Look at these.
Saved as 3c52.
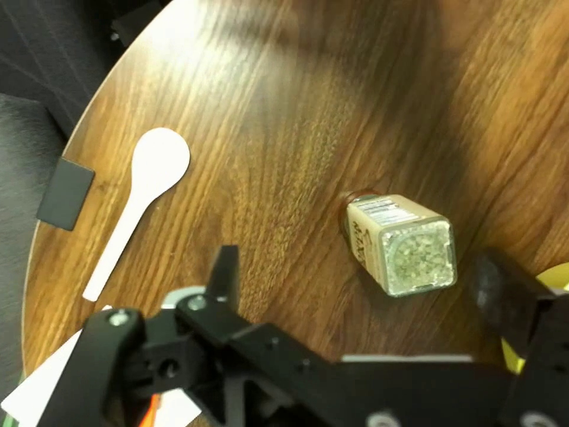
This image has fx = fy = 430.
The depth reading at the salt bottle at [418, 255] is 0.25m.
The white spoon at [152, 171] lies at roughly 0.31m from the camera.
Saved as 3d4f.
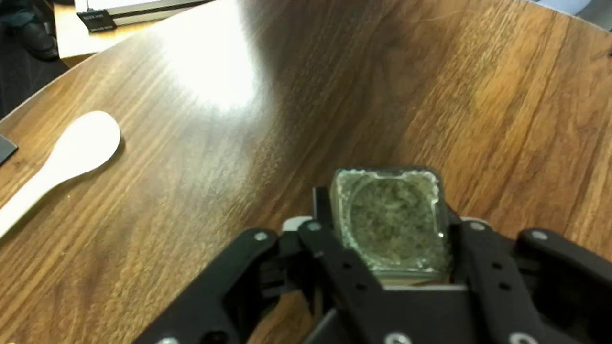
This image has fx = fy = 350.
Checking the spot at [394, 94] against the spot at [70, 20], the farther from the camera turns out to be the spot at [70, 20].
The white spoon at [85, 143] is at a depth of 0.24m.
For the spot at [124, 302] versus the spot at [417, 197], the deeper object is the spot at [124, 302].
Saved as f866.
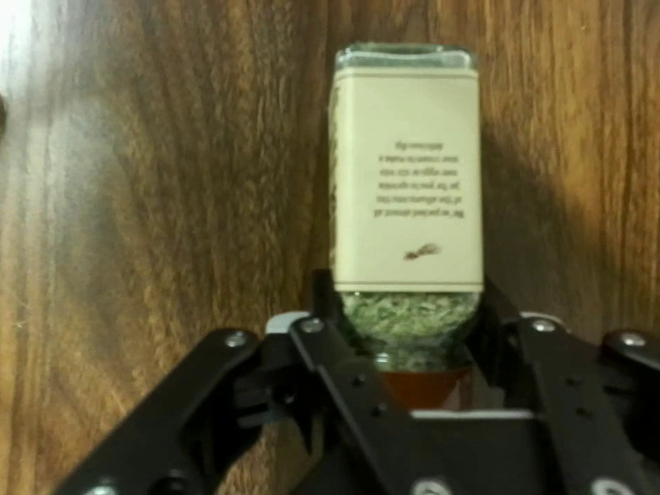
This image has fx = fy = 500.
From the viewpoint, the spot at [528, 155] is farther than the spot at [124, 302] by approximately 0.04m.
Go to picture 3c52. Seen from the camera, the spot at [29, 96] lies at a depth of 1.20m.
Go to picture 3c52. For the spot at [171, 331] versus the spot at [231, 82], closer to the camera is the spot at [171, 331].
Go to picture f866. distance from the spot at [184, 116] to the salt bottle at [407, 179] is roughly 0.08m
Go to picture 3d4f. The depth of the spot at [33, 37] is 1.26m.
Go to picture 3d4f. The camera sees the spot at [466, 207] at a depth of 0.26m.
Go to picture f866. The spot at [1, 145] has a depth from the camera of 0.16m.
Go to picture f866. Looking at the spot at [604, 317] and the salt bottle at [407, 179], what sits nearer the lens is the salt bottle at [407, 179].
